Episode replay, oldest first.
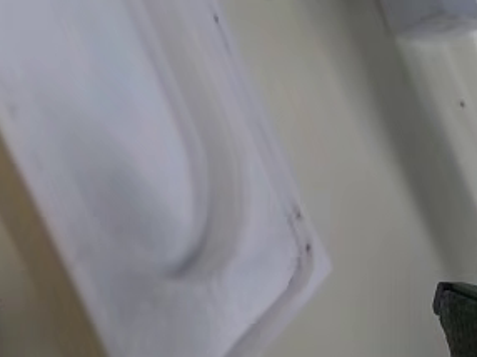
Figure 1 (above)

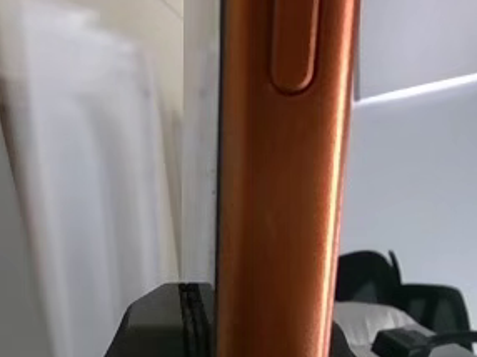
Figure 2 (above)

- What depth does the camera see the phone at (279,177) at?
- 57 mm.
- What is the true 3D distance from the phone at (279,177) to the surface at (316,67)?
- 10 mm.
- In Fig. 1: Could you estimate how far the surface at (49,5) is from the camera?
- 133 mm.
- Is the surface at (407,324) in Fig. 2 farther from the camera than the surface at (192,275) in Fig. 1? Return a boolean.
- True
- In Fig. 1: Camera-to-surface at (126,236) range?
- 130 mm.
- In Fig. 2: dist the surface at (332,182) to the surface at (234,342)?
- 16 mm.
